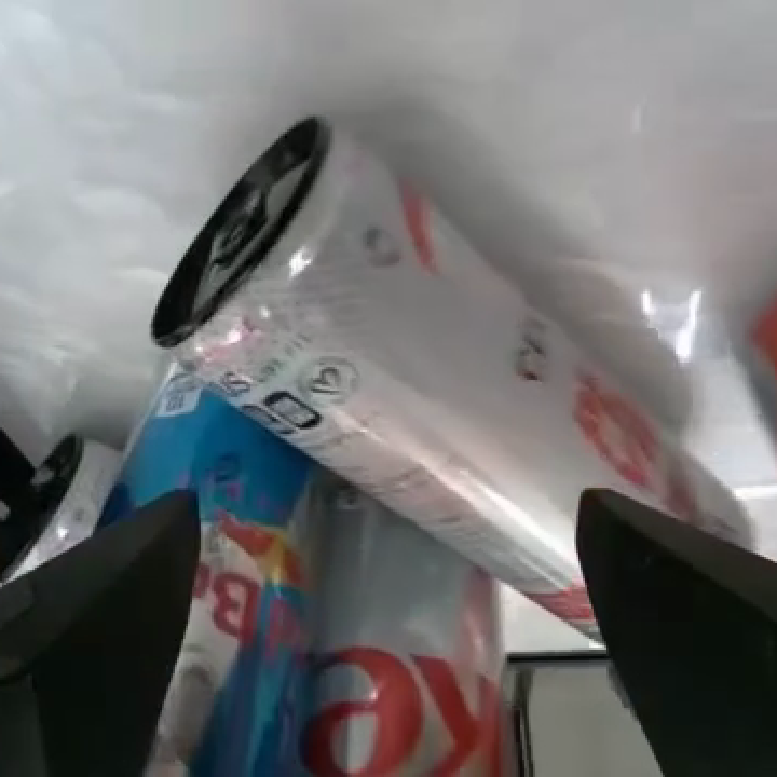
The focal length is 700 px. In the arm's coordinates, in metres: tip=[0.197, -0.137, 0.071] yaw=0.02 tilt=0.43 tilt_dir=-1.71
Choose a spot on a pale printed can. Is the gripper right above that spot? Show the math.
Pale printed can: at (339, 314)
Going straight down, the gripper lands at: (384, 386)
Gap right in the picture: about -0.009 m
Gap up in the picture: about 0.014 m
Picture right, in the arm's axes = (cos(yaw), sin(yaw)) = (cos(0.02), sin(0.02)) = (1.000, 0.020)
Picture up, in the arm's axes = (-sin(yaw), cos(yaw)) = (-0.020, 1.000)
Move = gap right * picture right + gap up * picture up = -0.009 * (1.000, 0.020) + 0.014 * (-0.020, 1.000) = (-0.009, 0.014) m
New position = tip + move = (0.197, -0.137) + (-0.009, 0.014) = (0.188, -0.123) m
Distance to move = sqrt((-0.009)^2 + 0.014^2) = 0.017 m
Lined up (within 0.02 m)? 0.017 < 0.02, so yes
